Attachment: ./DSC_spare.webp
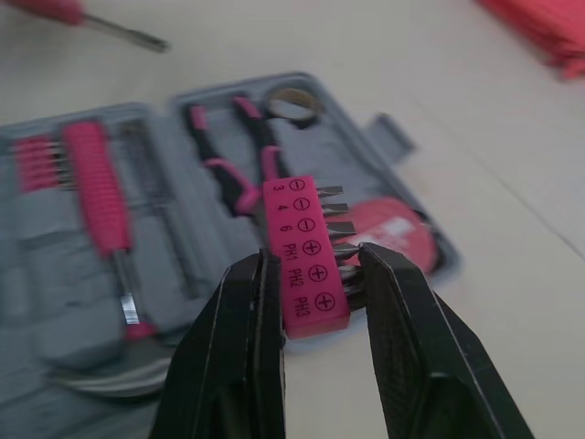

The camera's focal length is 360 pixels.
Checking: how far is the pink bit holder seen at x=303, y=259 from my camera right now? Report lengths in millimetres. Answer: 97
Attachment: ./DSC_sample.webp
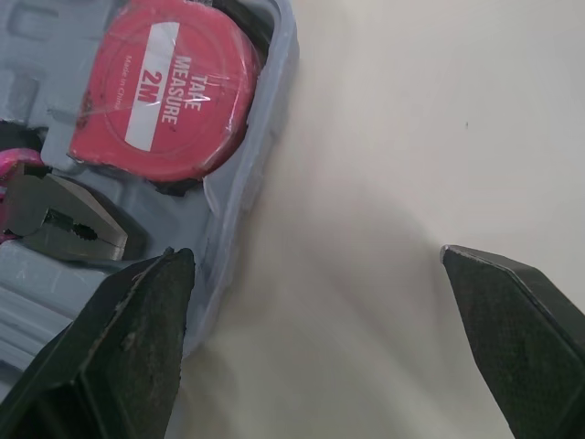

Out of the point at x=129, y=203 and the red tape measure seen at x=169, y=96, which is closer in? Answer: red tape measure seen at x=169, y=96
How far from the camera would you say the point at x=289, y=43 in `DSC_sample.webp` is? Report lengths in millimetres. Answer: 90
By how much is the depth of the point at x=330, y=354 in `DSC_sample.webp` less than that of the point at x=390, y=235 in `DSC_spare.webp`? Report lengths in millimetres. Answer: 84
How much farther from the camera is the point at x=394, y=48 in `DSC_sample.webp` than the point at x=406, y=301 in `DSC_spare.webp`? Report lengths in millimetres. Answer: 40
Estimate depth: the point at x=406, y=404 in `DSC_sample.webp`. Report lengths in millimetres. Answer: 101
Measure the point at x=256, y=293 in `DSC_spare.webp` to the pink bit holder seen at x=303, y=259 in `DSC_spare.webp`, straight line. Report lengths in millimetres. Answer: 25
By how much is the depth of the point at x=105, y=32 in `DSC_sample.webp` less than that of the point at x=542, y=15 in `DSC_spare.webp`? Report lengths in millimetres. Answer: 320
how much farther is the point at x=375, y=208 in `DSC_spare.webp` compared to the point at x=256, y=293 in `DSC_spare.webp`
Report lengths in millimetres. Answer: 125
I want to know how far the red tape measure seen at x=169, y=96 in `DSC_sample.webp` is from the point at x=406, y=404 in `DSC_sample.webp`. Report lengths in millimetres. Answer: 106
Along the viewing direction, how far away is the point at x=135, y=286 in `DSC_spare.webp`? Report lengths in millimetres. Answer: 170
